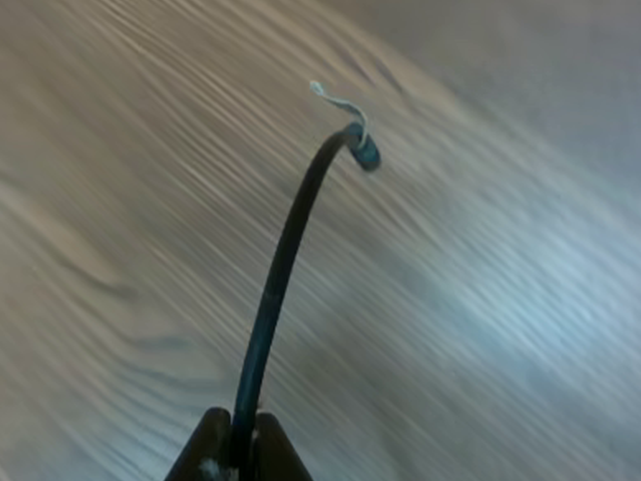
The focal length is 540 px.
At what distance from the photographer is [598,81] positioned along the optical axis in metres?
0.24

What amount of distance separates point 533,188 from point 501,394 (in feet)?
0.28

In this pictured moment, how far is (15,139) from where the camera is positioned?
0.27m

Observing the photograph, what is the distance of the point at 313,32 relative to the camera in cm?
25.7

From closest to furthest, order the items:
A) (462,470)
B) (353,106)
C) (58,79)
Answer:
(462,470), (353,106), (58,79)

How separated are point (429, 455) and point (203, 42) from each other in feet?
0.72

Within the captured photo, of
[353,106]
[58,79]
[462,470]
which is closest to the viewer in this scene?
[462,470]

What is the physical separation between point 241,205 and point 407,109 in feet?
0.28

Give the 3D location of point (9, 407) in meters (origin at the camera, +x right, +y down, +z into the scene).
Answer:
(-0.163, 0.088, 0.260)

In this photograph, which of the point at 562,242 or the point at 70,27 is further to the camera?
the point at 70,27

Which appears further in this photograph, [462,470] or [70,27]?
[70,27]

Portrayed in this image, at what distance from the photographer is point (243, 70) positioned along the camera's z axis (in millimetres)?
260

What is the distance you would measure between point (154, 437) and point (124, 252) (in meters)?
0.09

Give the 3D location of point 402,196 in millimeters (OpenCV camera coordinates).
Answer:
(35, -19, 244)

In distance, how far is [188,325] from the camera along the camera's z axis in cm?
25.1

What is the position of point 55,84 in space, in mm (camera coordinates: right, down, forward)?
(-143, -85, 273)

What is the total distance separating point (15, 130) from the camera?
0.27 metres

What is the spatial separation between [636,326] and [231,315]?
166mm

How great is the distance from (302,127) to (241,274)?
0.07m

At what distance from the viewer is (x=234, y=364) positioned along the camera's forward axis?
0.25 m

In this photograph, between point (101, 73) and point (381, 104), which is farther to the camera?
point (101, 73)

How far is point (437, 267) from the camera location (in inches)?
9.42

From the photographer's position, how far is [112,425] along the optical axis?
0.25m
